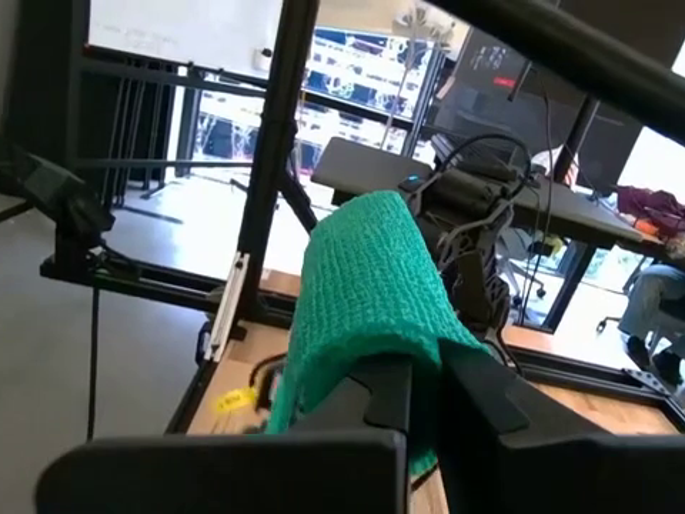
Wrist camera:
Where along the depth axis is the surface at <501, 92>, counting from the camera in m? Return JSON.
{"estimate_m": 1.07}
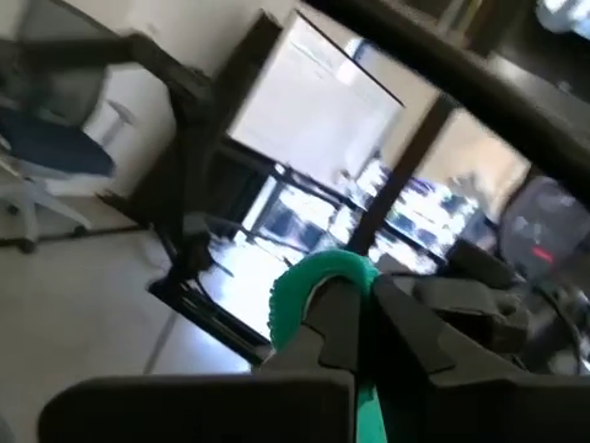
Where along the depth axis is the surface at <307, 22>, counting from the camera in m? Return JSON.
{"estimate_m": 2.40}
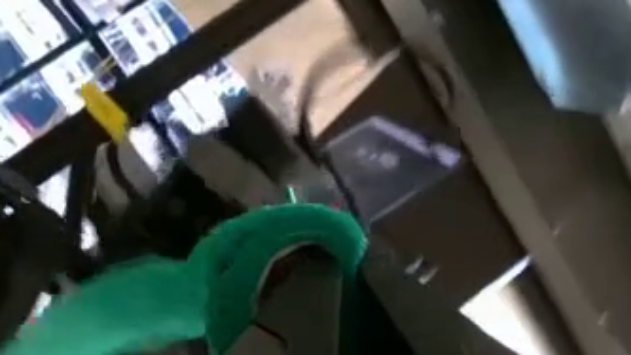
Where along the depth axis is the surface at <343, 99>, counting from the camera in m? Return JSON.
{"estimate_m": 3.43}
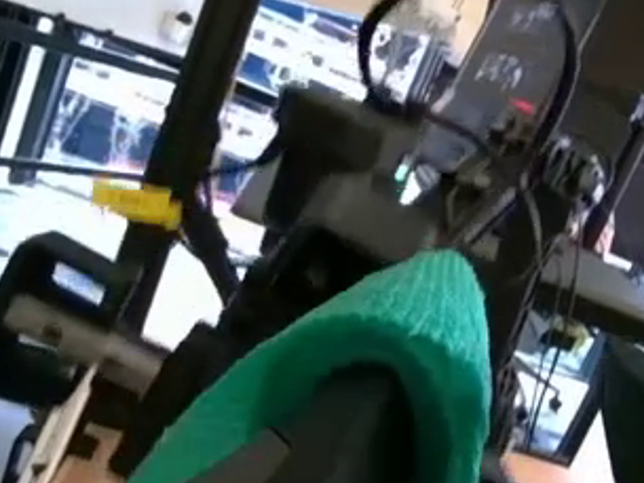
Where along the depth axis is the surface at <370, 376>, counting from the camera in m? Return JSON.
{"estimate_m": 0.09}
